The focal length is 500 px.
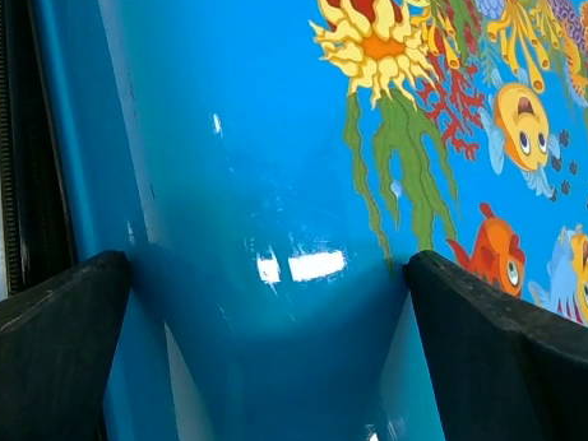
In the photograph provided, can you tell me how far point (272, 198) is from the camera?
0.13m

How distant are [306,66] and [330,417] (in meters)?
0.10

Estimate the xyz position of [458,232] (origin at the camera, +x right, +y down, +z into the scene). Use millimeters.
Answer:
(58, 4, 176)

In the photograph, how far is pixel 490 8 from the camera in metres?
0.21

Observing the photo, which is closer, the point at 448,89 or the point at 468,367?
the point at 468,367

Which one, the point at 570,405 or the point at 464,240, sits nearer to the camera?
the point at 570,405

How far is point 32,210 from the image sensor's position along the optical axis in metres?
0.16

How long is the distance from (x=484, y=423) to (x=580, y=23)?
256mm

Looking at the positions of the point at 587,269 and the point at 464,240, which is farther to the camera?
the point at 587,269

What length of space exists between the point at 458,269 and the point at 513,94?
0.403 ft

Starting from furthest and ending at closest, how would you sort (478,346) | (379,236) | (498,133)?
(498,133) → (379,236) → (478,346)

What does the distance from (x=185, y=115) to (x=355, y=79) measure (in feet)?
0.18

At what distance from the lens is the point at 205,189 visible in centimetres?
12.4

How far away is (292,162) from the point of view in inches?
5.27

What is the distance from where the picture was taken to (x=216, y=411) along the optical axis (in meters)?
0.12

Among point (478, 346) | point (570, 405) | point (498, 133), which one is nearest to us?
point (570, 405)

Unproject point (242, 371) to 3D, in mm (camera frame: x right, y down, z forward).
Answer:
(-12, 37, 122)

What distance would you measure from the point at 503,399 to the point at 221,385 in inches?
2.57

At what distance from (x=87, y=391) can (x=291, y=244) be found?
0.200ft

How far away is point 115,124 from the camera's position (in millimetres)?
135

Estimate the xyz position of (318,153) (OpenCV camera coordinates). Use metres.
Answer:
(0.007, -0.019, 0.139)

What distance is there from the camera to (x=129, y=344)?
0.14m

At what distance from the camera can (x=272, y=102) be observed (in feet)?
0.44
